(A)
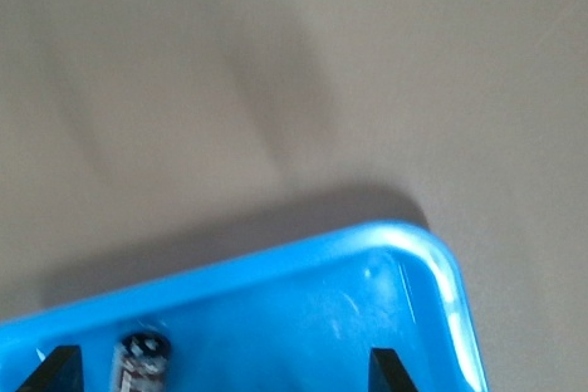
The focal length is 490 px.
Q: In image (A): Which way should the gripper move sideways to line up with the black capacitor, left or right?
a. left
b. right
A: a. left
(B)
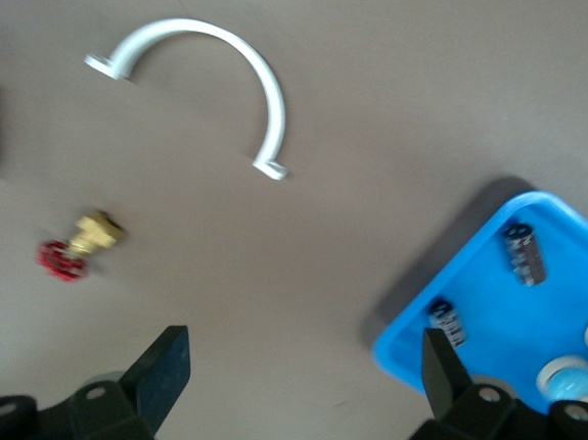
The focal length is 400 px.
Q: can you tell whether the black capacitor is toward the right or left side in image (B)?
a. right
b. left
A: a. right
